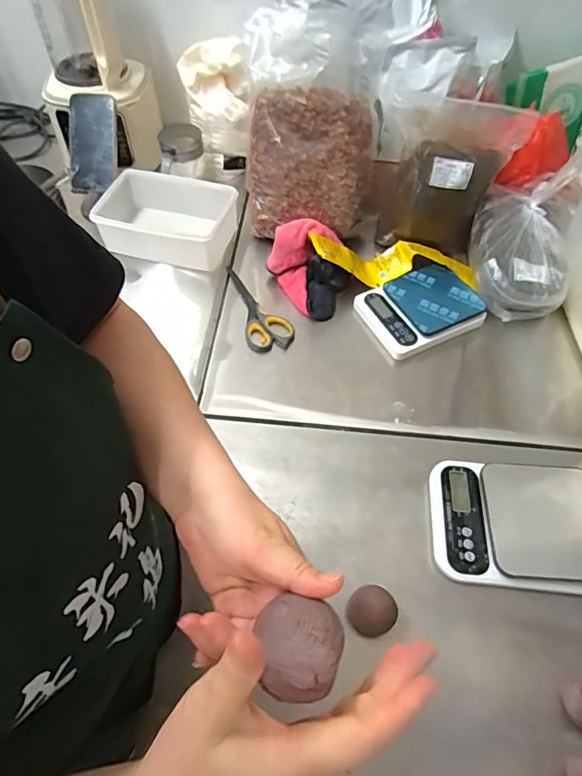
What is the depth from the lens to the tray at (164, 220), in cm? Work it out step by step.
Edge pixels: (95, 203), (235, 232)
Real span parallel to the image plane ~ 25.6 cm
Span in the image = sqrt((235 - 95)**2 + (232 - 203)**2) = 143 px
Focal length ~ 490 px
Distance = focal length * real span / span in the image = 490 * 25.6 / 143 = 87.7 cm
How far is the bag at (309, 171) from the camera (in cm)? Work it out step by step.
Edge pixels: (271, 87), (271, 239)
Real span parallel to the image plane ~ 25.6 cm
Span in the image = 239 - 87 = 152 px
Distance = focal length * real span / span in the image = 490 * 25.6 / 152 = 82.5 cm
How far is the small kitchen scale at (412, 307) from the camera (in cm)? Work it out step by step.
Edge pixels: (375, 339), (463, 281)
Real span parallel to the image plane ~ 17.2 cm
Span in the image = sqrt((463 - 375)**2 + (339 - 281)**2) = 105 px
Distance = focal length * real span / span in the image = 490 * 17.2 / 105 = 80.3 cm
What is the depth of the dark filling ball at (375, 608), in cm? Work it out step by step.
Edge pixels: (371, 584), (371, 638)
Real span parallel to the image plane ~ 6.0 cm
Span in the image = 638 - 584 = 54 px
Distance = focal length * real span / span in the image = 490 * 6.0 / 54 = 54.4 cm
